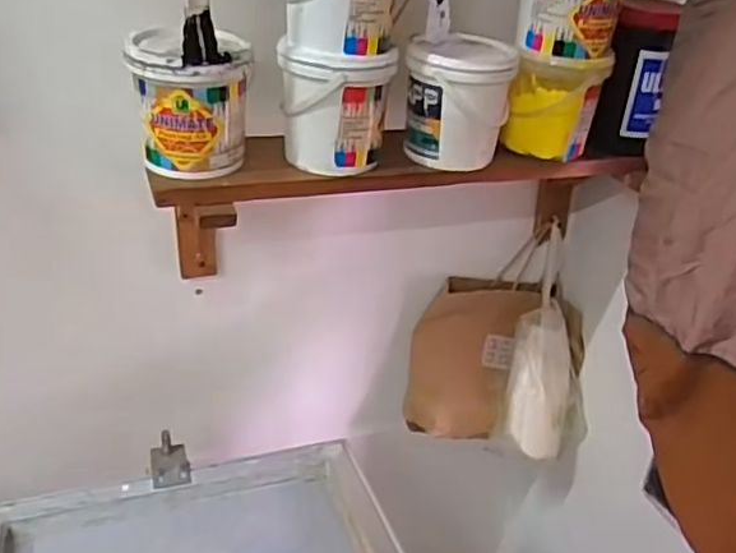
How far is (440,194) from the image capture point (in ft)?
3.63

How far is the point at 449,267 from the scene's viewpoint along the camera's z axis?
1.16 m

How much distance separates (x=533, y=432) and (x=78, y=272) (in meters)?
0.71

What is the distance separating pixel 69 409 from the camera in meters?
1.06

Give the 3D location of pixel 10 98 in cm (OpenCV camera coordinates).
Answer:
(-40.7, -20.2, 85.7)

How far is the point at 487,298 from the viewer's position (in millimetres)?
1130

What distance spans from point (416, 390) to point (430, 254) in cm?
21.6

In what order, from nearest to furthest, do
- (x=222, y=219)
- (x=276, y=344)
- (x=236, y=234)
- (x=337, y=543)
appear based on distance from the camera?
1. (x=222, y=219)
2. (x=337, y=543)
3. (x=236, y=234)
4. (x=276, y=344)

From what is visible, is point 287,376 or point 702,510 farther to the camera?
point 287,376

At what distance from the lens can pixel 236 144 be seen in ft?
2.59

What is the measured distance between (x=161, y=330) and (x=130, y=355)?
0.06 metres

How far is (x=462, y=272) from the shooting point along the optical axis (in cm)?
117.0

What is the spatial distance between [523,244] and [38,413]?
75.4 centimetres

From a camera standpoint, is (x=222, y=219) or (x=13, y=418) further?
(x=13, y=418)

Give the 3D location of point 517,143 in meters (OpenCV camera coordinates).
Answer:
(0.176, -0.157, 0.883)

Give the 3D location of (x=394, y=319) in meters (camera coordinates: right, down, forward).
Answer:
(0.042, 0.068, 1.176)

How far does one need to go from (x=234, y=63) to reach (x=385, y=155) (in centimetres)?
22.2

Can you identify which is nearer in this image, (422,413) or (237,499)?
(237,499)

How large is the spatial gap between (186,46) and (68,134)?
0.27 meters

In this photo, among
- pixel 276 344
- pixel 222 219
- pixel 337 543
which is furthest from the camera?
pixel 276 344

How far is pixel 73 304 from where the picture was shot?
1.01 meters

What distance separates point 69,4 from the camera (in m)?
0.83

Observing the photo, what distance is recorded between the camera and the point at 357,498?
922 mm
